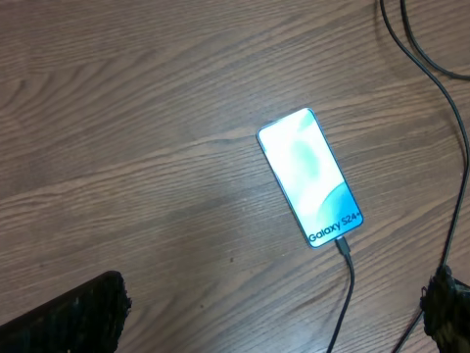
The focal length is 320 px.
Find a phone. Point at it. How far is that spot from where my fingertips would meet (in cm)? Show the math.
Where the fingertips would meet: at (278, 289), depth ≈ 9.5 cm
Phone: at (293, 141), depth ≈ 38.4 cm
Forward = object depth - fingertip depth = 38.4 - 9.5 = 28.9 cm
Right of the fingertips ≈ 1.5 cm
Down from the fingertips ≈ -7.6 cm
Total distance = √(forward² + right² + down²) = √(28.9² + 1.5² + (-7.6)²) = 29.9 cm
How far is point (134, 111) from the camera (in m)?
0.367
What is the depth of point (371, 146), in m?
0.407
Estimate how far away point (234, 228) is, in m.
0.375
